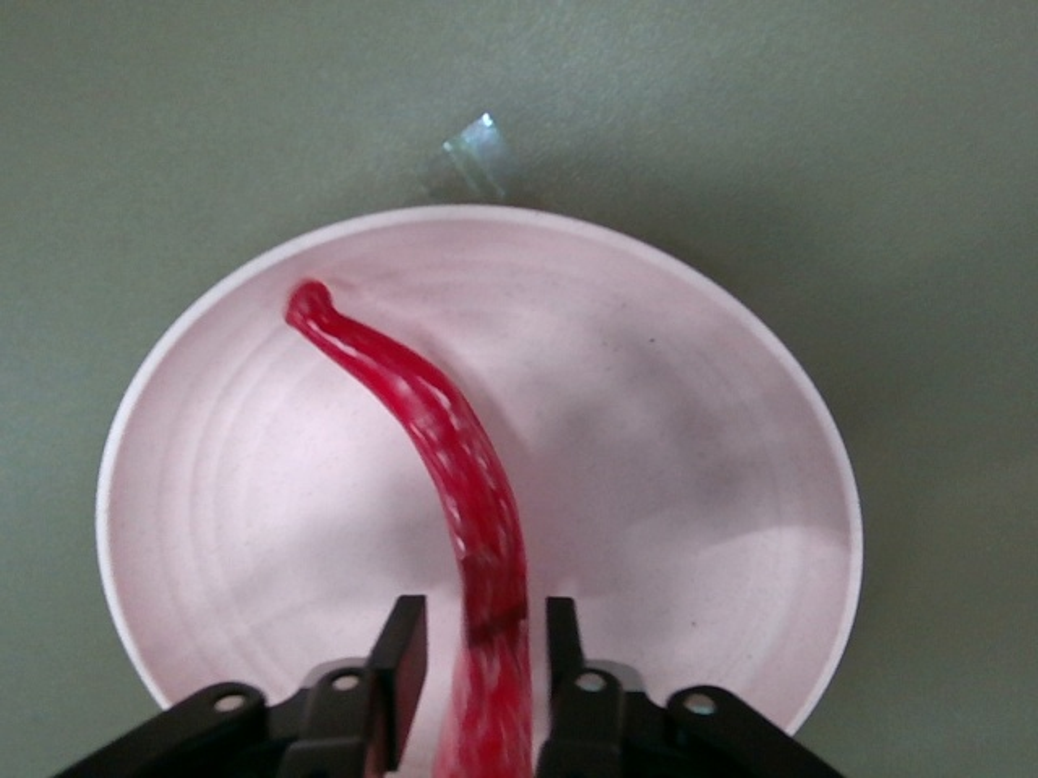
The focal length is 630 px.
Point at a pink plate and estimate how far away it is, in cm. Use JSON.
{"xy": [672, 453], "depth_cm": 17.4}
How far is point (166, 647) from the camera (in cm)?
17.3
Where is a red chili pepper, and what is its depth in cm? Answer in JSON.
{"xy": [484, 738], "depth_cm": 17.3}
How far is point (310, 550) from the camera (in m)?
0.186
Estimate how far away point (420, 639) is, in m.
0.156
